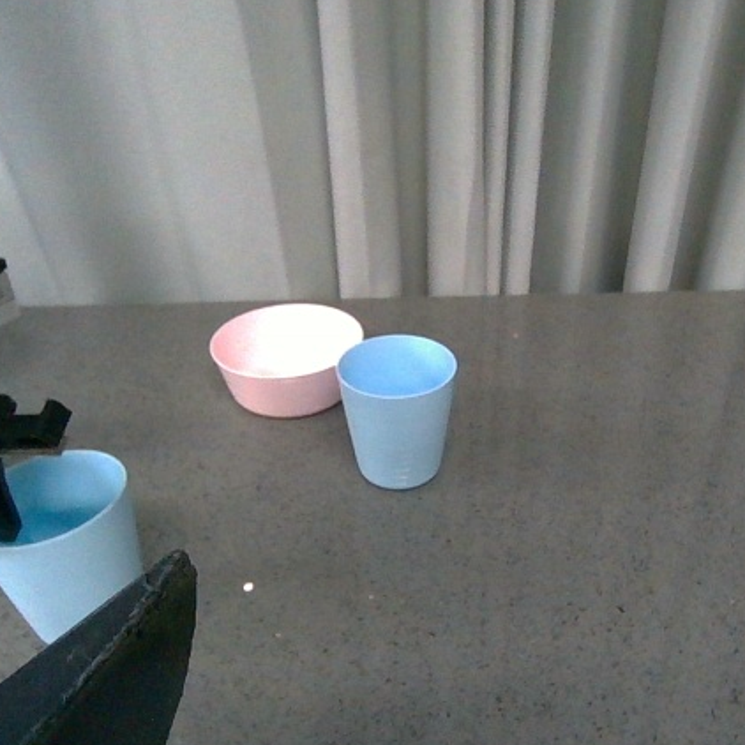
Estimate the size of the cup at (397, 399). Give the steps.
Actual span ≈ 10.3 cm
Opposite edges: (397, 336), (397, 488)
Apparent span = 488 − 336 = 152 px
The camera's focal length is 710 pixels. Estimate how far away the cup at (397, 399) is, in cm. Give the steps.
Distance from the camera = focal length × actual span ÷ apparent span = 710 × 10.3 ÷ 152 = 48.1 cm
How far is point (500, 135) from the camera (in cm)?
62.9
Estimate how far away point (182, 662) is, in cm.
9.3
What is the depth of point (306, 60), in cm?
60.8
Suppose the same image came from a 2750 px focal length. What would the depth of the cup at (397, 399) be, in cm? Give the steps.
Distance from the camera = focal length × actual span ÷ apparent span = 2750 × 10.3 ÷ 152 = 186.3 cm
